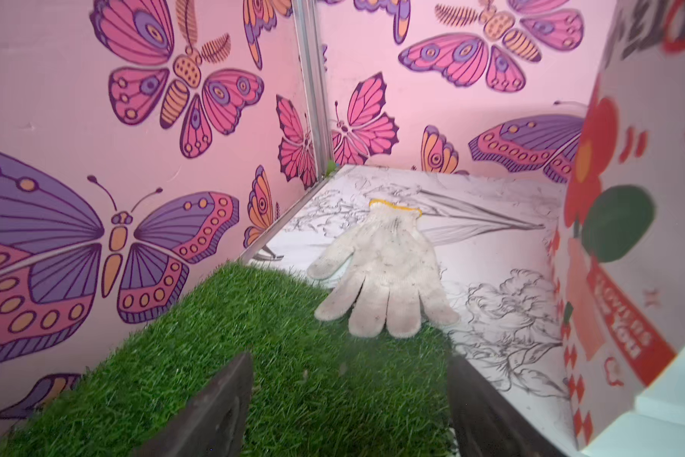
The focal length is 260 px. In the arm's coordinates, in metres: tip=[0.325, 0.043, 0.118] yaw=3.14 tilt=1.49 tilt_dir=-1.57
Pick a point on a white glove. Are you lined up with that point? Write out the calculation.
White glove: at (384, 273)
Going straight down, the gripper lands: below the picture
Gap right in the picture ≈ 0.036 m
Gap up in the picture ≈ 0.156 m
Picture right, in the arm's axes = (cos(yaw), sin(yaw)) = (cos(3.14), sin(3.14)) = (-1.000, 0.002)
Picture up, in the arm's axes = (-sin(yaw), cos(yaw)) = (-0.002, -1.000)
Move = gap right × picture right + gap up × picture up = 0.036 × (-1.000, 0.002) + 0.156 × (-0.002, -1.000) = (-0.036, -0.156) m
New position = tip + move = (0.325, 0.043) + (-0.036, -0.156) = (0.289, -0.113) m
Distance to move = √((-0.036)² + (-0.156)²) = 0.160 m
Lined up (within 0.02 m)? 0.160 ≥ 0.02, so no
